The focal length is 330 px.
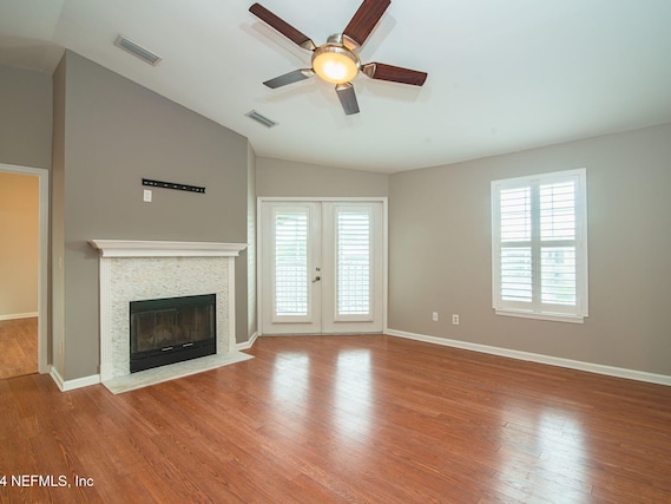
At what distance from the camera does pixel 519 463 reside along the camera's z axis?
2.06 meters

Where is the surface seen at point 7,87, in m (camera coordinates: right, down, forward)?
(-3.24, -1.62, 3.34)

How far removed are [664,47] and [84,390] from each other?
5.40 meters

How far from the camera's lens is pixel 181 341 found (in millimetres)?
3958

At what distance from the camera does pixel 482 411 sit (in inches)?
108

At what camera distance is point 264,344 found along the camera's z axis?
15.7ft

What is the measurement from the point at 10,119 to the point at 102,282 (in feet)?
6.08

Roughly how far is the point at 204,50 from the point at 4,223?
6.04 meters

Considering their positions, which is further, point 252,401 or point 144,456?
point 252,401

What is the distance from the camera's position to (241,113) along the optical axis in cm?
387

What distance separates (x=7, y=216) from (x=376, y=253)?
22.2ft

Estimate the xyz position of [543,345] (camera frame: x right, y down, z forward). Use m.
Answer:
(2.49, 1.12, 3.94)

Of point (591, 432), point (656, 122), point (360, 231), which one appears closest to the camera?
point (591, 432)

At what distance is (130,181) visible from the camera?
356 centimetres

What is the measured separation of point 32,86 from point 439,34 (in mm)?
3996

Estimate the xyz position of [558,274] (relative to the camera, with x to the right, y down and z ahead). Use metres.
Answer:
(2.60, 0.26, 3.83)

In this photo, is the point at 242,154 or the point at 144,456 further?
the point at 242,154

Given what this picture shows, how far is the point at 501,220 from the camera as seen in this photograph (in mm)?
4258

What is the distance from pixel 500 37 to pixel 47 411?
4.46 m

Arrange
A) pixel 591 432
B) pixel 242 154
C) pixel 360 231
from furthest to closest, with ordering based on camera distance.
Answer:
pixel 360 231
pixel 242 154
pixel 591 432

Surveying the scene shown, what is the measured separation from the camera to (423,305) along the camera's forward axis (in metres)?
4.99

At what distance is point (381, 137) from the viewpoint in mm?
4000

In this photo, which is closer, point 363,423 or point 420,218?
point 363,423
